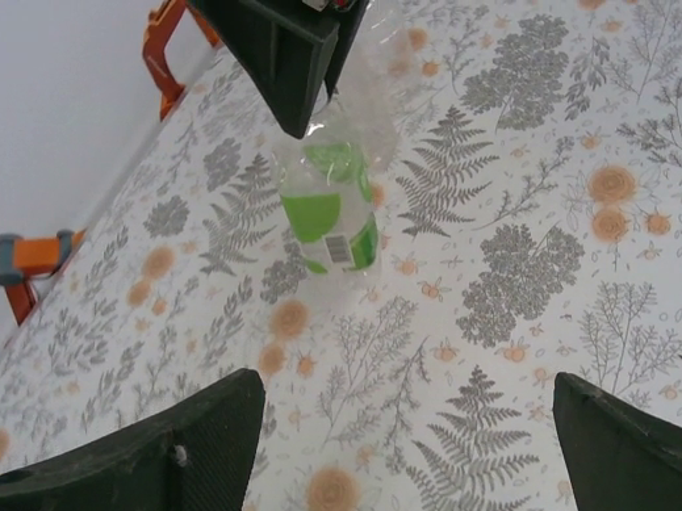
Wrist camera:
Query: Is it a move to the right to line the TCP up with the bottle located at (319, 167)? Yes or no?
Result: No.
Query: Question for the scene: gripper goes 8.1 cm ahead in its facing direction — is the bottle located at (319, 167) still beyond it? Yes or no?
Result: Yes.
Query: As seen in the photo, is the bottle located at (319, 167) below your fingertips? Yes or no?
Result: No.
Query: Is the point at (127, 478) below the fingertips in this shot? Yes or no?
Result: Yes.
